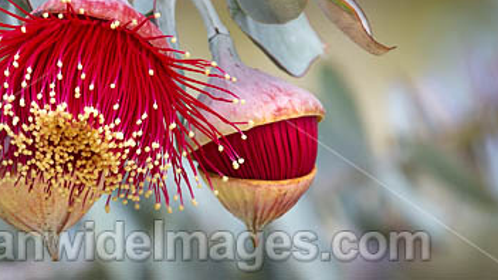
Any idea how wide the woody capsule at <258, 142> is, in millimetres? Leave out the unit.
29
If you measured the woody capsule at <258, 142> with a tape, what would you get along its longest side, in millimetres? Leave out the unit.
44
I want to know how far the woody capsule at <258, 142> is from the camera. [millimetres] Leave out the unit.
191
